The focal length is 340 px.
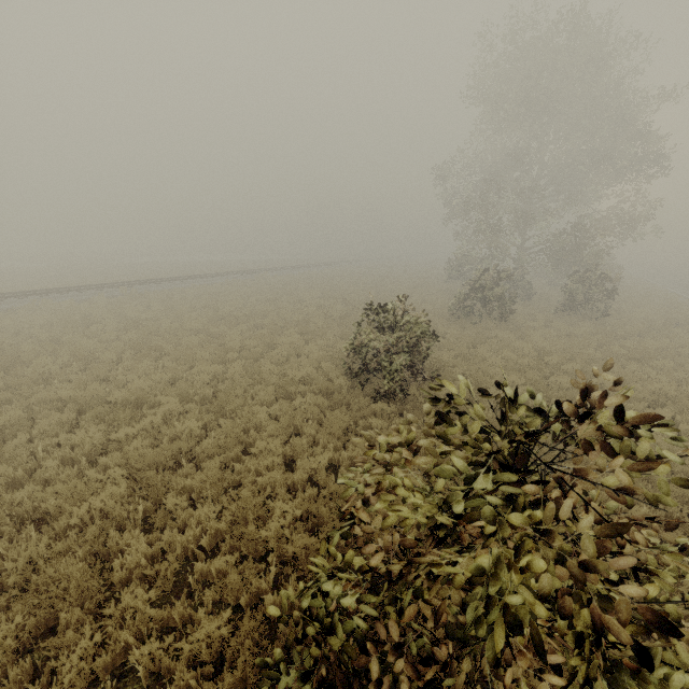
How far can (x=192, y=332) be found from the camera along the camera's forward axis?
52.3 ft

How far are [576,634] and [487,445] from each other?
1.24m

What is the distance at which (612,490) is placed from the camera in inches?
81.0

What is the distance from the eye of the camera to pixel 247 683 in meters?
3.77

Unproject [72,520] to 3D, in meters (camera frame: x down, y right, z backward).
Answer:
(2.73, -4.22, -5.34)

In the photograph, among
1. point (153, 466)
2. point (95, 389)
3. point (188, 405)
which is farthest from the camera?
point (95, 389)

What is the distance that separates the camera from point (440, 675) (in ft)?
12.2

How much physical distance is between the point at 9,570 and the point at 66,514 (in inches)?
41.4

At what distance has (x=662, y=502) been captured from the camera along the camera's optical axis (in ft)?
7.91

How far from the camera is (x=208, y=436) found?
27.1ft

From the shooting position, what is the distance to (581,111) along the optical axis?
2362 cm

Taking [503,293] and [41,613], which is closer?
[41,613]

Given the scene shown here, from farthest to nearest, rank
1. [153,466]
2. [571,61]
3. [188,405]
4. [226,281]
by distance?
[226,281] → [571,61] → [188,405] → [153,466]

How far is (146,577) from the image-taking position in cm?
500

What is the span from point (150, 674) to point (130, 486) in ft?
11.4

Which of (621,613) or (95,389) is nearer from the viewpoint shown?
(621,613)

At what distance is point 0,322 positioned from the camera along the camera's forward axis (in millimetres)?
16547

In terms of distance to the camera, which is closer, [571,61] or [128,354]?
[128,354]

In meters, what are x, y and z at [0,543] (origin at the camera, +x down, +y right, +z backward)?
(2.95, -5.10, -5.11)

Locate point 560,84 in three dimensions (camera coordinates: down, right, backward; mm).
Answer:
(-17594, 14607, -23312)

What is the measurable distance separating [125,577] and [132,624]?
788 mm
